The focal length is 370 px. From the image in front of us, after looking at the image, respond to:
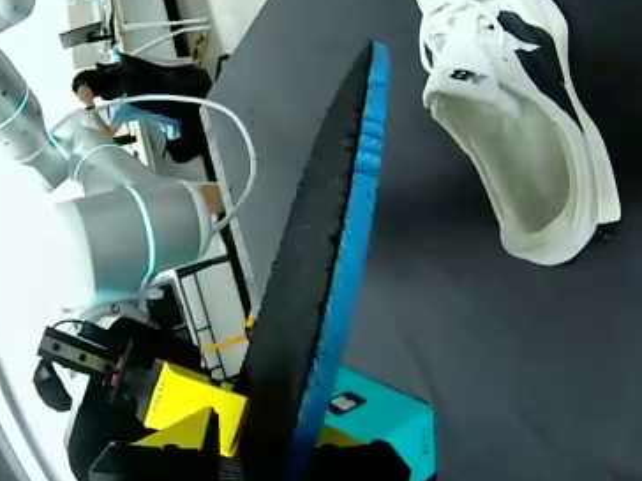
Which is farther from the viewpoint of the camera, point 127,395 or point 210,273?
point 210,273

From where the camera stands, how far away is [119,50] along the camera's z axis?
2287 millimetres

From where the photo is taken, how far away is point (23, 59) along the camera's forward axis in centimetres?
237.6

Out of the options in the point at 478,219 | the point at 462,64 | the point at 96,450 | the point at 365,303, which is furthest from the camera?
the point at 365,303

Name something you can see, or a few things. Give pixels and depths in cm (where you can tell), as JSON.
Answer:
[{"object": "shoe", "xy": [519, 101], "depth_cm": 19.4}, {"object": "insole", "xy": [323, 240]}]

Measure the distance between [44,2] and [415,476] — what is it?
4480mm

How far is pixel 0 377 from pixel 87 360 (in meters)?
3.55

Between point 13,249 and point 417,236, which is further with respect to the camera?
point 13,249

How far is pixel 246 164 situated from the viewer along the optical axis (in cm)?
83.7

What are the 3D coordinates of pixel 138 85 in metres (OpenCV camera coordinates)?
(-1.008, -0.926, 1.834)

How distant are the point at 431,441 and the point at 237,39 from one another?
2.60 metres

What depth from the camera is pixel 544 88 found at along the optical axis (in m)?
0.20

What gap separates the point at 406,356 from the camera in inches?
20.27

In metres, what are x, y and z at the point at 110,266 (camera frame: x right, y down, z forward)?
(-0.195, 0.023, 0.307)

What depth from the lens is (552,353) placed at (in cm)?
30.6

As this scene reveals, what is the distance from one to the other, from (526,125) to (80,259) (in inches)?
14.89

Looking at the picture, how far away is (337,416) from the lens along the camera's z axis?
0.51 metres

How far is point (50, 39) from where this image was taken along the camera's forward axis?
98.54 inches
